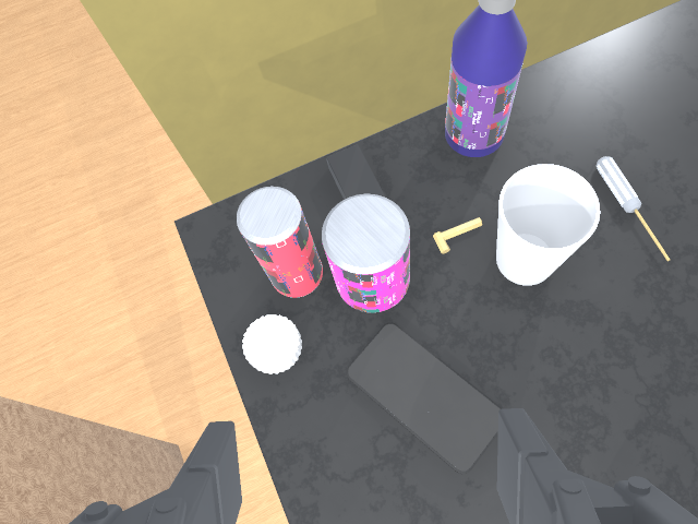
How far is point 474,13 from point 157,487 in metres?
1.10

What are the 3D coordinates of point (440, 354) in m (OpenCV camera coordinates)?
(0.086, 0.087, 0.549)

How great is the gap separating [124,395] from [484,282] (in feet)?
3.99

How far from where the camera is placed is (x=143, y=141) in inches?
71.58

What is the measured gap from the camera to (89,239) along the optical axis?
1.70m

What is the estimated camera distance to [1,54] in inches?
79.29

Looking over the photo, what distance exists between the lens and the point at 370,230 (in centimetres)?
48.4

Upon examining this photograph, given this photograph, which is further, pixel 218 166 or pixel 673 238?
pixel 218 166

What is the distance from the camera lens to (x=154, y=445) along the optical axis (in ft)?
4.26

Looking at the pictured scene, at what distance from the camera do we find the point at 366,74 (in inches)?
43.92

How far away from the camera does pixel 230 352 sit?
57.0cm

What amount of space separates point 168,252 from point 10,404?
84.6 cm

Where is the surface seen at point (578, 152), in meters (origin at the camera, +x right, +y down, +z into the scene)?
(0.246, -0.118, 0.618)

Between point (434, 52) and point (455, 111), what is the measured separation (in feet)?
2.06

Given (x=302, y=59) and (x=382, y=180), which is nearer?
(x=382, y=180)

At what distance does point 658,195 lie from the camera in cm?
59.0

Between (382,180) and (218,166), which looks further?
(218,166)
